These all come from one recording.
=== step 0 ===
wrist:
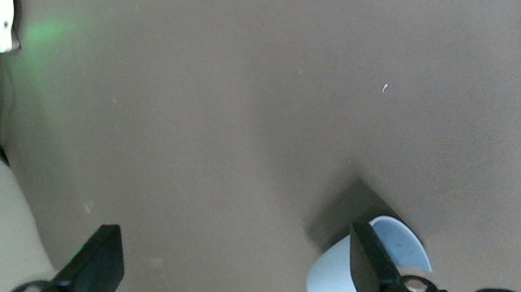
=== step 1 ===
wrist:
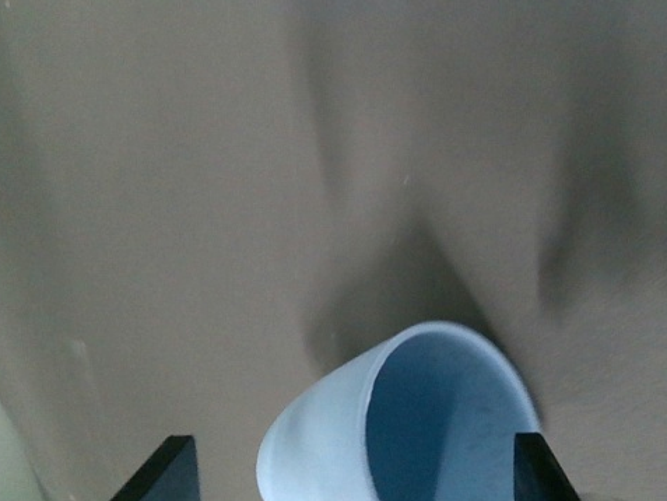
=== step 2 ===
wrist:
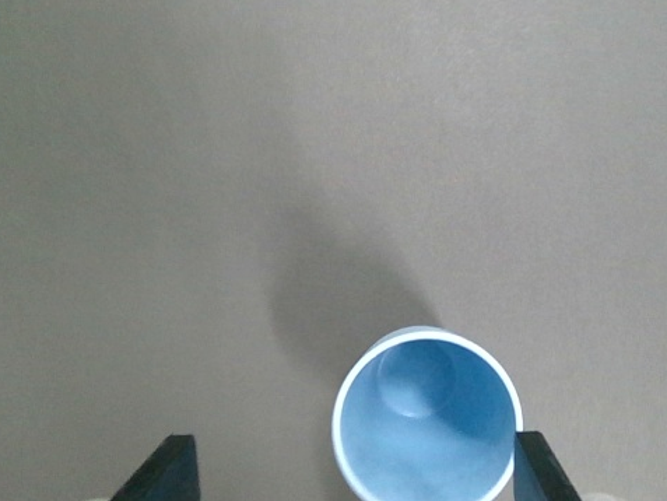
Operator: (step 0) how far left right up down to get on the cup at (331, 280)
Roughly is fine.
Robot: About 7cm to the right and 12cm down.
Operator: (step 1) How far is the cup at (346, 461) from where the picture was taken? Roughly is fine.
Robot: That's 15cm.
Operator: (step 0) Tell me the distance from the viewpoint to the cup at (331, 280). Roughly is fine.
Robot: Close to 35cm.
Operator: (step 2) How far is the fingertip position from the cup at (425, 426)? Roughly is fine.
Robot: Around 14cm, I'd say.
